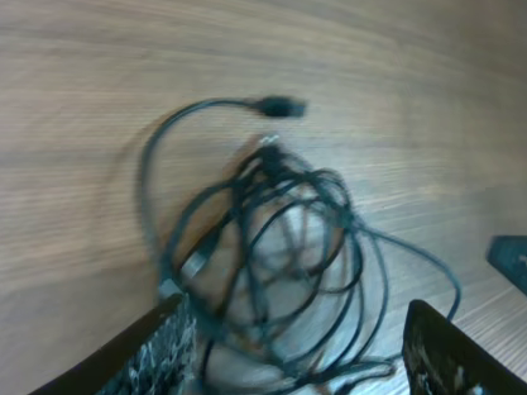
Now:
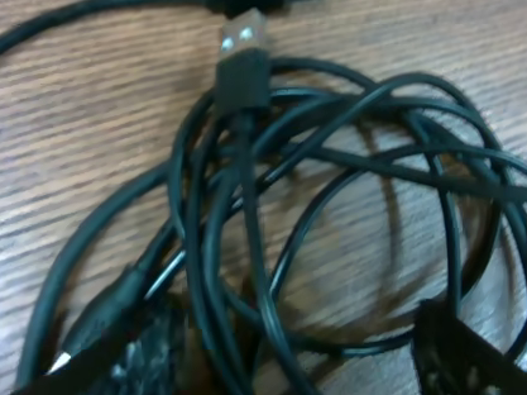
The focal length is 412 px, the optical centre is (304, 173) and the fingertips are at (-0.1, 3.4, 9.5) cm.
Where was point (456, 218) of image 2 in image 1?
[330, 232]
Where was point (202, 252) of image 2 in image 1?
[245, 219]
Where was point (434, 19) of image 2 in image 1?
[338, 144]
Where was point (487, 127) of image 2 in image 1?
[350, 198]
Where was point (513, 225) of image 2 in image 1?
[352, 242]
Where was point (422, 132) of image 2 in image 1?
[322, 193]
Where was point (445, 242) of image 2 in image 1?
[323, 242]
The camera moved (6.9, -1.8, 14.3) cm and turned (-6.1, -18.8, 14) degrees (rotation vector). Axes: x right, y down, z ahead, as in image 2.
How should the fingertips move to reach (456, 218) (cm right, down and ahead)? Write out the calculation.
Same point in image 1: (330, 232)
Lens distortion: small
Without the rotation = (330, 232) rotated by (6.1, 18.8, -14) degrees = (481, 165)
Shift in y = 165 - 218 = -53 px
Pixels from centre = 165 - 173 = -8 px
Depth = (focal length * move down - pixels from centre * move ahead) / shift = (412 * (-1.8) - (-8) * 14.3) / (-53) = (-741.6 - (-114.4)) / (-53) = -627.2 / (-53) = 11.8 cm
Right of the camera = (x - centre x) * depth / focal length = (456 - 304) * 11.8 / 412 = 4.4 cm
Down from the camera = (y - centre y) * depth / focal length = (218 - 173) * 11.8 / 412 = 1.3 cm
From the fingertips = (right, down, depth) - fingertips = (4.4, 1.3, 11.8) - (-0.1, 3.4, 9.5) = (4.5, -2.1, 2.3) cm
Between the fingers? no
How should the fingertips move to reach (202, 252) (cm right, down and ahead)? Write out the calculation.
Same point in image 1: (245, 219)
Lens distortion: small
Without the rotation = (245, 219) rotated by (6.1, 18.8, -14) degrees = (388, 172)
Shift in x = 388 - 202 = 186 px
Pixels from centre = 388 - 304 = 84 px
Depth = (focal length * move right - pixels from centre * move ahead) / shift = (412 * 6.9 - 84 * 14.3) / 186 = (2842.8 - 1201.2) / 186 = 1641.6 / 186 = 8.8 cm
Right of the camera = (x - centre x) * depth / focal length = (202 - 304) * 8.8 / 412 = -2.2 cm
Down from the camera = (y - centre y) * depth / focal length = (252 - 173) * 8.8 / 412 = 1.7 cm
From the fingertips = (right, down, depth) - fingertips = (-2.2, 1.7, 8.8) - (-0.1, 3.4, 9.5) = (-2.1, -1.7, -0.7) cm
Between the fingers? maybe
